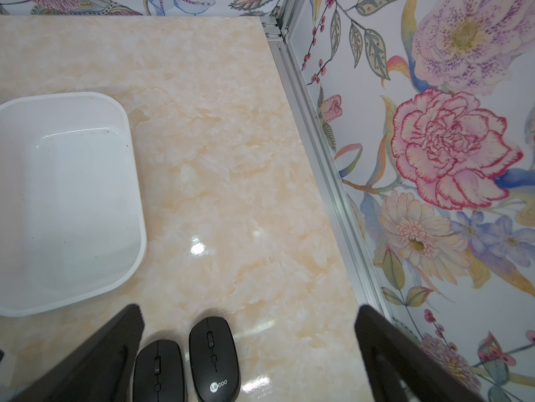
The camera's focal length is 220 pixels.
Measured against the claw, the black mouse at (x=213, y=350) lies left.
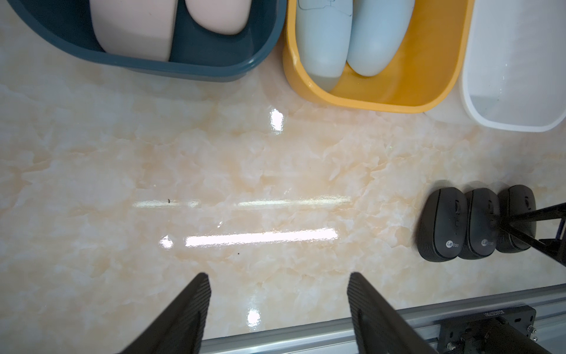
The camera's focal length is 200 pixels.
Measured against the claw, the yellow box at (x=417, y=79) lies right.
